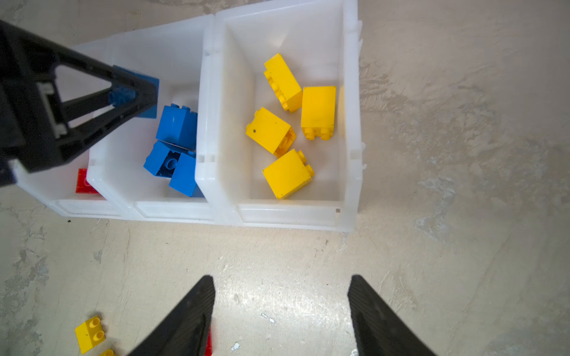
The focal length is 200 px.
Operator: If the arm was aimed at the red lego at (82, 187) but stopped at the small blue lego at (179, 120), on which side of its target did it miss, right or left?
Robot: right
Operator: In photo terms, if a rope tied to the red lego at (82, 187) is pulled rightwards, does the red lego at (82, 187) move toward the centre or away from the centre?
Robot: toward the centre
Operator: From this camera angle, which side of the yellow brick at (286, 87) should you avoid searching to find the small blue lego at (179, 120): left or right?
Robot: right
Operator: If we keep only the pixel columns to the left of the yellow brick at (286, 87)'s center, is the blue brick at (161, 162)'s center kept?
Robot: yes
